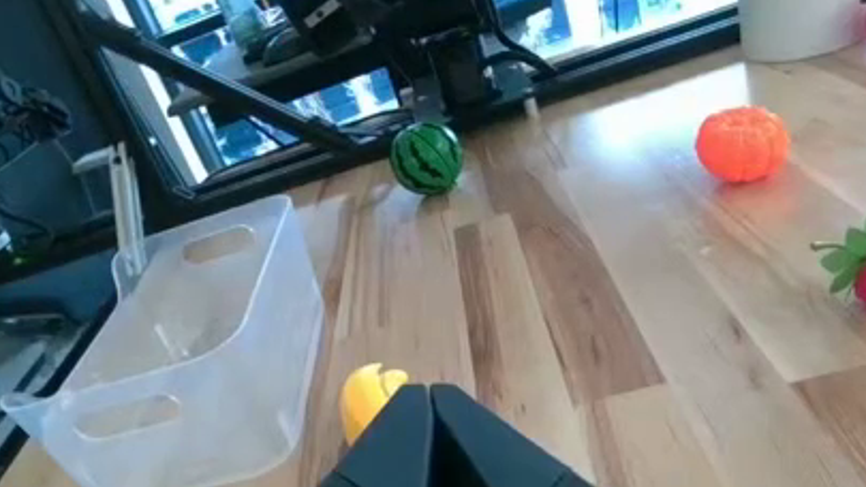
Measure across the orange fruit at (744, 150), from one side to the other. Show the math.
Physical size ≈ 4.6 cm
Edges: (734, 110), (752, 181)
Size in the image = √((752 - 734)² + (181 - 110)²) = 73 px
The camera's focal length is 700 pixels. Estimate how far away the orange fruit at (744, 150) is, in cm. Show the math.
Depth = focal length × physical size / size in the image = 700 × 4.6 / 73 = 44.1 cm
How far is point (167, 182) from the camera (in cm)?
76.2
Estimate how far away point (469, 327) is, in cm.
40.9
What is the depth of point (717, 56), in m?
0.655
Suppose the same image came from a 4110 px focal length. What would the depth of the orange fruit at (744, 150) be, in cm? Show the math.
Depth = focal length × physical size / size in the image = 4110 × 4.6 / 73 = 259.0 cm
